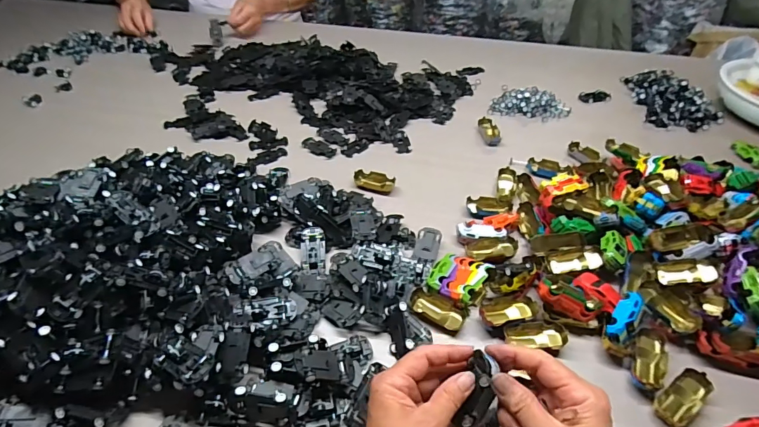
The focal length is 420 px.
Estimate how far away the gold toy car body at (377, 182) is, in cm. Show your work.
Endpoints: (353, 176), (394, 187)
Real size ≈ 6.6 cm
Size in the image = √((394 − 353)² + (187 − 176)²) = 42 px
Depth = focal length × real size ÷ size in the image = 420 × 6.6 ÷ 42 = 66.0 cm
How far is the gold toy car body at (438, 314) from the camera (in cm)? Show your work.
Endpoints: (411, 296), (463, 324)
Real size ≈ 6.8 cm
Size in the image = √((463 − 411)² + (324 − 296)²) = 59 px
Depth = focal length × real size ÷ size in the image = 420 × 6.8 ÷ 59 = 48.4 cm
